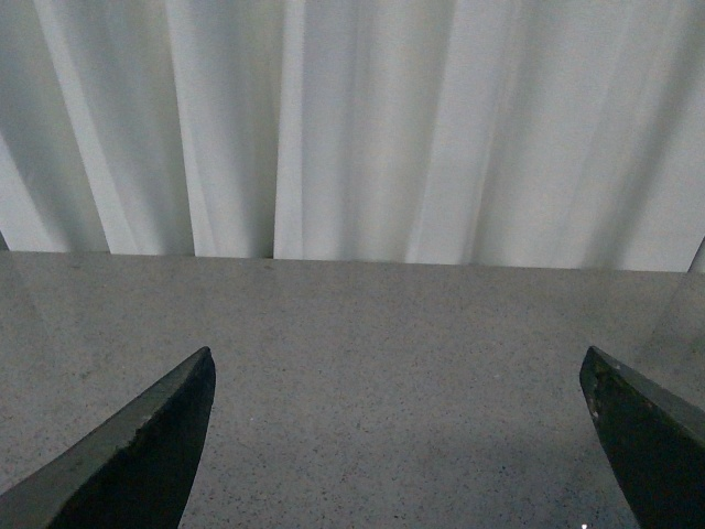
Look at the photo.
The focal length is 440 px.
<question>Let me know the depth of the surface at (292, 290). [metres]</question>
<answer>about 0.603 m</answer>
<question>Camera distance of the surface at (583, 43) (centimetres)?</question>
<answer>about 51.0 cm</answer>
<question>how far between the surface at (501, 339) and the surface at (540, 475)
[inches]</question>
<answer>about 7.0 in</answer>
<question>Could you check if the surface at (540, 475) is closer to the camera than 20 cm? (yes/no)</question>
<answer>no</answer>
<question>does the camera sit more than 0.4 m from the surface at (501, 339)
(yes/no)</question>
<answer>yes</answer>
